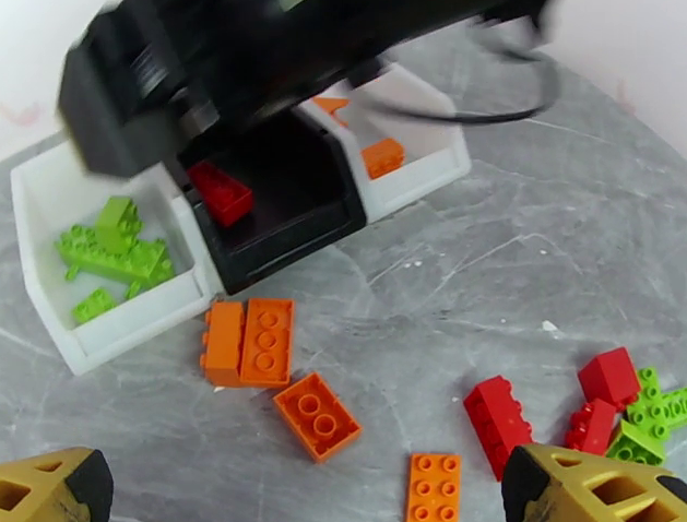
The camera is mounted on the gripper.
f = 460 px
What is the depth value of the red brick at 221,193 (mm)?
Depth: 365 millimeters.
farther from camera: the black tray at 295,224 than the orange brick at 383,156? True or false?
false
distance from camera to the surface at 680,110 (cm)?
52.8 centimeters from the camera.
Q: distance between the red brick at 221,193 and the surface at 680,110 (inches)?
I get 26.8 inches.
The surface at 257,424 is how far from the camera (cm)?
Roughly 28.0 centimeters from the viewpoint.
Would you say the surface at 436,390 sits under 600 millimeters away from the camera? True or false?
true
